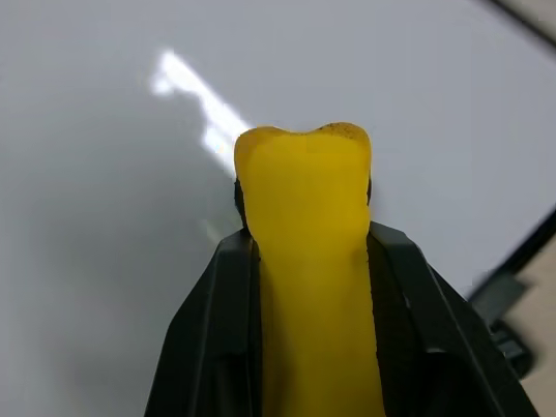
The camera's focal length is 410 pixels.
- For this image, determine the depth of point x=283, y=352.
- The camera is separated from point x=283, y=352 by 8.6 cm.
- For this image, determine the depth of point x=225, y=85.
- The camera is separated from point x=225, y=85 by 13.0 cm.
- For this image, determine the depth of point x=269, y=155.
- The camera is separated from point x=269, y=155 by 9.2 cm.
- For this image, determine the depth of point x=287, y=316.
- The camera is separated from point x=287, y=316 by 8.9 cm.
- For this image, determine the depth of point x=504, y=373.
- The camera is separated from point x=504, y=373 by 6.1 cm.
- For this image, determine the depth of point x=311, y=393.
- The camera is separated from point x=311, y=393 by 8.4 cm.
